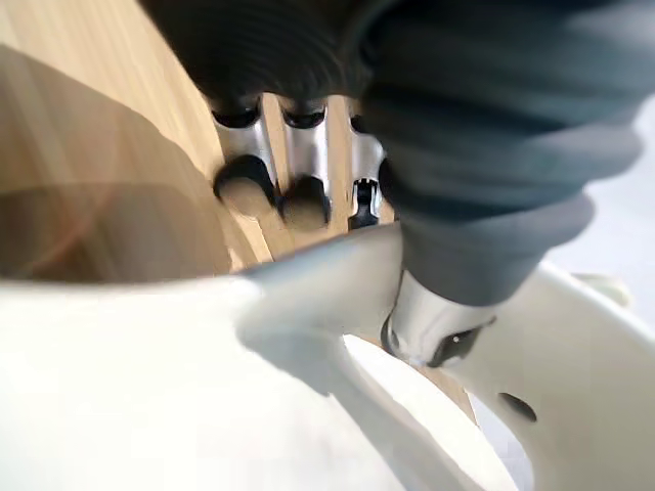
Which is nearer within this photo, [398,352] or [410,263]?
[410,263]

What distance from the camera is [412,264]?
0.221ft

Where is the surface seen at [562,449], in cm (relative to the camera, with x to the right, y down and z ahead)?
(5.6, 4.9, 7.7)

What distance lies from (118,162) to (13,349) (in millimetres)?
55

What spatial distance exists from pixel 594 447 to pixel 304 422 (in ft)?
0.219

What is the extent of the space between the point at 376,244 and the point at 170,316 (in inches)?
1.79

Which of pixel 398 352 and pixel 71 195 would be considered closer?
pixel 71 195

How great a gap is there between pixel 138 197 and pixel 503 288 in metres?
0.089

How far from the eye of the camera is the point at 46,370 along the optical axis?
38 mm

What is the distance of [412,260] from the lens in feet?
0.217

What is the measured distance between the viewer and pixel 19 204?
0.199 feet

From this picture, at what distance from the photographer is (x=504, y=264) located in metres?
0.052

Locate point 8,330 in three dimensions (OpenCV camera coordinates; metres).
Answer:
(-0.040, 0.009, 0.037)

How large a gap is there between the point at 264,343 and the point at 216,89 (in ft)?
0.206

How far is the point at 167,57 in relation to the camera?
96 millimetres

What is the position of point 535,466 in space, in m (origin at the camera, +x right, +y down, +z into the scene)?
(0.055, 0.059, 0.085)

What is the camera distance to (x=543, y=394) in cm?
7.0

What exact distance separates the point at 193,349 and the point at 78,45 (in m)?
0.072

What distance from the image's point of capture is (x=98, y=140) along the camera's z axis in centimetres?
7.3

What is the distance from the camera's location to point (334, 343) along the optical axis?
0.087 meters
